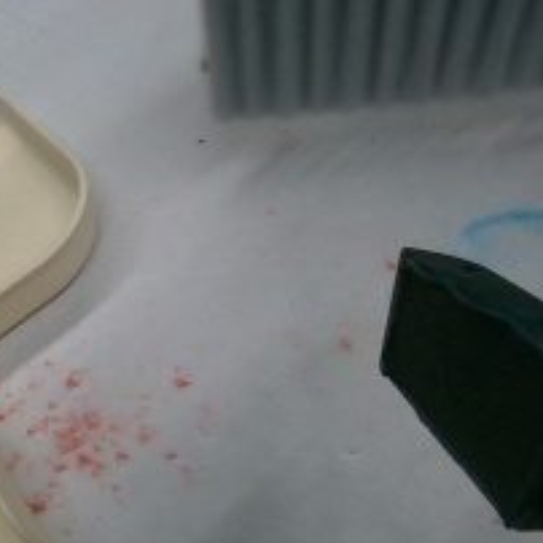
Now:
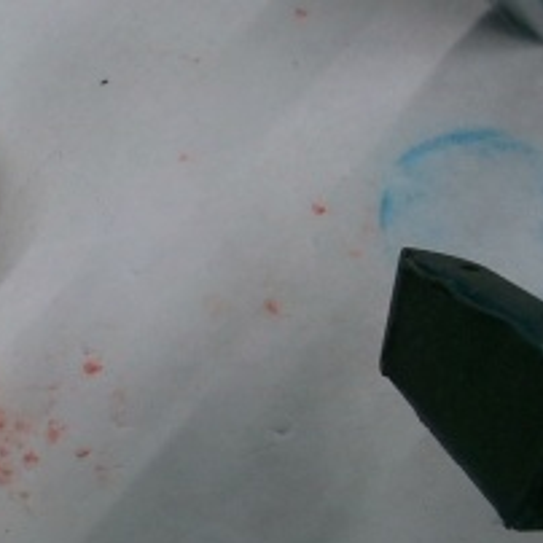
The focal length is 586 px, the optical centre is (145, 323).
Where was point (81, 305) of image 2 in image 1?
[175, 328]
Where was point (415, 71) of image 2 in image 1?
[480, 157]
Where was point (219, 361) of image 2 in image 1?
[297, 387]
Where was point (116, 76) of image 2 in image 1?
[213, 137]
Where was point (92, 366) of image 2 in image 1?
[182, 382]
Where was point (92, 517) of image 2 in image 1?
[178, 511]
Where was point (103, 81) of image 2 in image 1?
[200, 141]
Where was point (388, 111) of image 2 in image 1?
[455, 188]
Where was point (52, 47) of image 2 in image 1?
[155, 107]
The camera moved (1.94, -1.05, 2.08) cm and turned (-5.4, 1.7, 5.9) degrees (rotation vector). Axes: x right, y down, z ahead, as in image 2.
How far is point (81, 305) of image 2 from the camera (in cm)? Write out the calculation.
In image 1: (175, 328)
Lens distortion: small
Corrected for the turn = (175, 328) rotated by (5.4, -1.7, -5.9) degrees = (155, 271)
Parallax in x = 155 − 81 = 74 px
Pixels from centre = 155 − 145 = 10 px
Depth = (focal length × move right − pixels from centre × move ahead) / parallax = (586 × 1.94 − 10 × 2.08) / 74 = (1136.84 − 20.8) / 74 = 1116.04 / 74 = 15.1 cm
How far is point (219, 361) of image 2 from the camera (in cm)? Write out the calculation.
In image 1: (297, 387)
Lens distortion: small
Corrected for the turn = (297, 387) rotated by (5.4, -1.7, -5.9) degrees = (281, 316)
Parallax in x = 281 − 219 = 62 px
Pixels from centre = 281 − 145 = 136 px
Depth = (focal length × move right − pixels from centre × move ahead) / parallax = (586 × 1.94 − 136 × 2.08) / 62 = (1136.84 − 282.88) / 62 = 853.96 / 62 = 13.8 cm
